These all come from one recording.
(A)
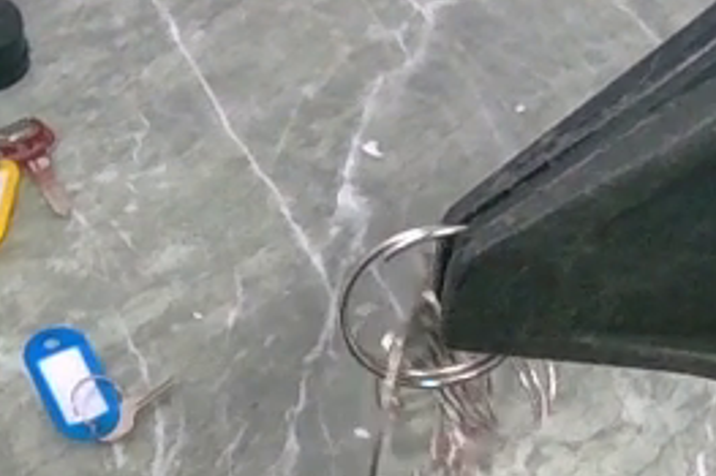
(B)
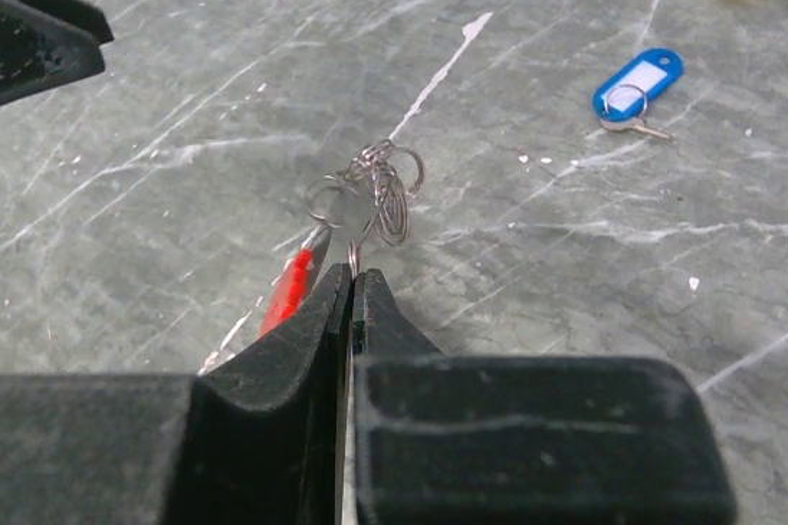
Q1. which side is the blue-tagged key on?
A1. right

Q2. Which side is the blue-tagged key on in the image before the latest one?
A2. left

